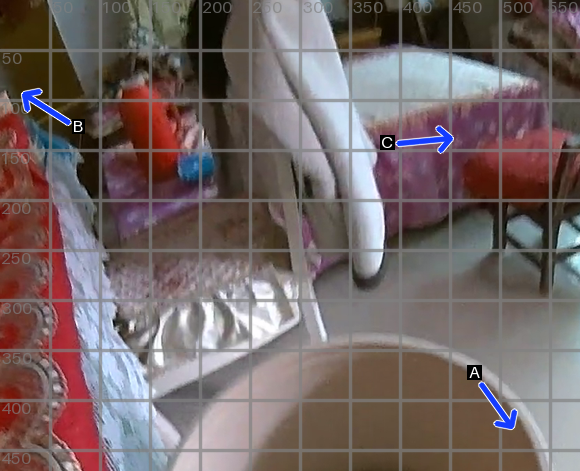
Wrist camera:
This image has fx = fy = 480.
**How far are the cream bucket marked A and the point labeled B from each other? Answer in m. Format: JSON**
{"estimate_m": 2.9}

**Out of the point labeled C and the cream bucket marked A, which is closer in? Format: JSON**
{"estimate": "cream bucket marked A"}

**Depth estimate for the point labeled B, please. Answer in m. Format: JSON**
{"estimate_m": 2.4}

